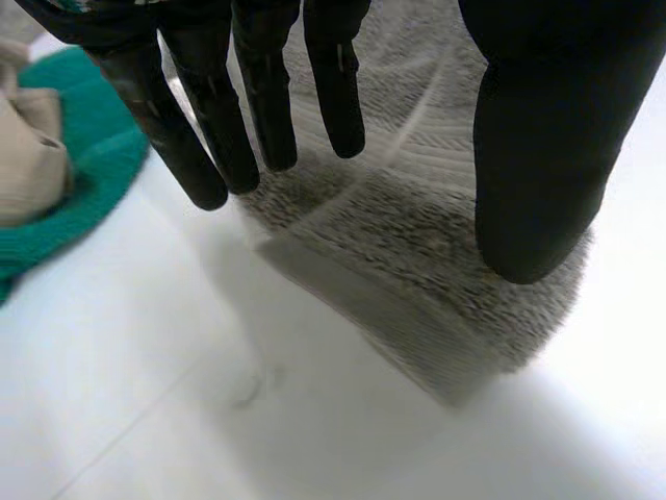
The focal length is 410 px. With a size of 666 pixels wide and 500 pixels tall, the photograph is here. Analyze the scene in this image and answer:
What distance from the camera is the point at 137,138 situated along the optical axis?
0.27 m
